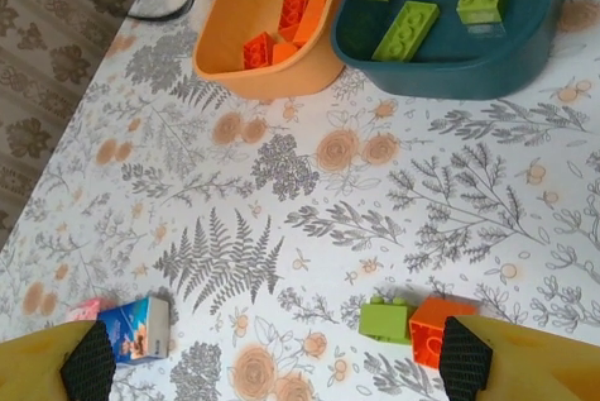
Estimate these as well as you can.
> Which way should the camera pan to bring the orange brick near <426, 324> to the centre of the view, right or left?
Right
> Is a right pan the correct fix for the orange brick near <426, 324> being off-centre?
Yes
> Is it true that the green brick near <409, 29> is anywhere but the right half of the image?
No
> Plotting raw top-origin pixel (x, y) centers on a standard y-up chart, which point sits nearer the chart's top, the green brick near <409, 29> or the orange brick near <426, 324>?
The orange brick
